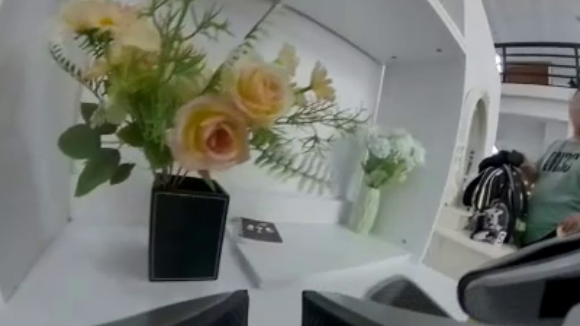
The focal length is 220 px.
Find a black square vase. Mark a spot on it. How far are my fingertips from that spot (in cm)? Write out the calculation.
Where the fingertips would meet: pixel (288, 284), depth ≈ 11.0 cm
Black square vase: pixel (190, 213), depth ≈ 23.6 cm
Ahead = object depth − fingertip depth = 23.6 − 11.0 = 12.6 cm
Right of the fingertips ≈ -10.1 cm
Down from the fingertips ≈ -2.0 cm
Total distance = √(ahead² + right² + down²) = √(12.6² + (-10.1)² + (-2.0)²) = 16.3 cm
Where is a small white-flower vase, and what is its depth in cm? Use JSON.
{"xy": [364, 213], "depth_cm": 53.1}
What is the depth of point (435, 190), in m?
0.44
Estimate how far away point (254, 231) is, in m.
0.41
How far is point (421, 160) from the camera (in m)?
0.43
